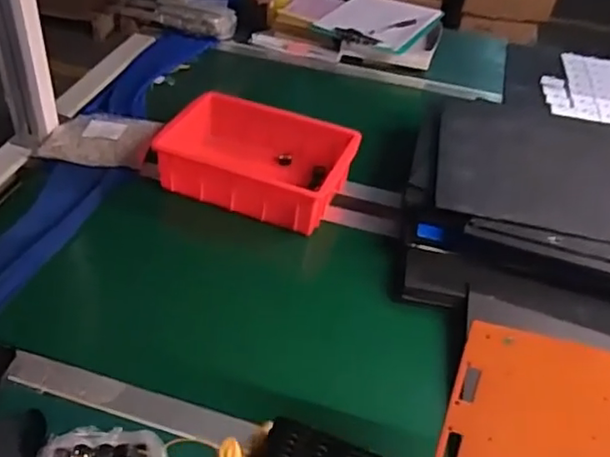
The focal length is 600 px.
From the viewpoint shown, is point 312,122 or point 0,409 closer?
point 0,409

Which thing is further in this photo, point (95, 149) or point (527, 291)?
point (95, 149)

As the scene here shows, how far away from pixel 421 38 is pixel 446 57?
1103 millimetres

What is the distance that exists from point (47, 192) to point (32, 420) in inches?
17.45

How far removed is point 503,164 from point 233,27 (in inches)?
28.70

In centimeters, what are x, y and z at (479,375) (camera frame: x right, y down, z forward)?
(14.9, 13.0, 53.2)

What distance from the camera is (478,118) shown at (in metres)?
1.062

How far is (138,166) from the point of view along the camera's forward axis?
1.007 m

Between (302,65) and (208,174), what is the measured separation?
0.568 meters

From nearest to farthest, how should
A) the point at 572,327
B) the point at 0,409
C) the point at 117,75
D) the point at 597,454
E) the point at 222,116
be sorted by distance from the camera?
1. the point at 597,454
2. the point at 0,409
3. the point at 572,327
4. the point at 222,116
5. the point at 117,75

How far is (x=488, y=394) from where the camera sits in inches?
21.06

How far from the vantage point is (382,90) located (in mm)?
1480

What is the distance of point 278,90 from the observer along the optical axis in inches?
57.15

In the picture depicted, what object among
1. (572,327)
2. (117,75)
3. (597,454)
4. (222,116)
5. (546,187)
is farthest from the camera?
(117,75)

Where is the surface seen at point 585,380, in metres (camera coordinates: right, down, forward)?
(0.237, 0.133, 0.531)

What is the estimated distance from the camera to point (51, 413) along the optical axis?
633mm

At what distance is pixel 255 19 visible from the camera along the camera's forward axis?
1423 mm

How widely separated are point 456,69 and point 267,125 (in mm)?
1459

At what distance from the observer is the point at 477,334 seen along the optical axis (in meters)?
0.538

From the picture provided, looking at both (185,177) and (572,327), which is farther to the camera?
(185,177)

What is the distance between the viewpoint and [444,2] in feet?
8.295

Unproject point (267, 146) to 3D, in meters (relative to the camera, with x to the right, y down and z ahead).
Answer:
(-0.071, -0.142, 1.088)

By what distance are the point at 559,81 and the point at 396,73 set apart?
0.349 metres
